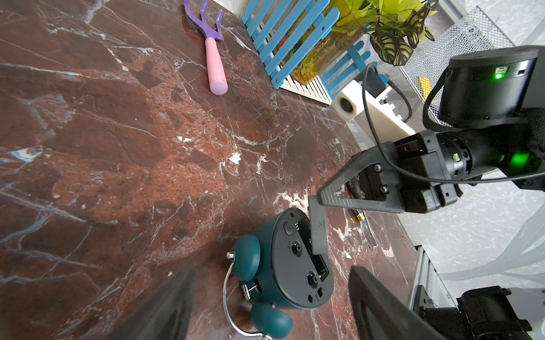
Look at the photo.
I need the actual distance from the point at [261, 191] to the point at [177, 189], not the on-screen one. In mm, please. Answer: 106 mm.
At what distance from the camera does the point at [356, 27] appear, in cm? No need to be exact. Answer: 40 cm.
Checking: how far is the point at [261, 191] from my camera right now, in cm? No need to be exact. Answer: 26 cm.
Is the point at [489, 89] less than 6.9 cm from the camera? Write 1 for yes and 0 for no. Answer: 0
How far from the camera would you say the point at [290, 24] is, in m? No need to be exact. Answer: 0.39 m.
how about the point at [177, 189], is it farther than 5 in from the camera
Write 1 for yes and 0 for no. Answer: 1
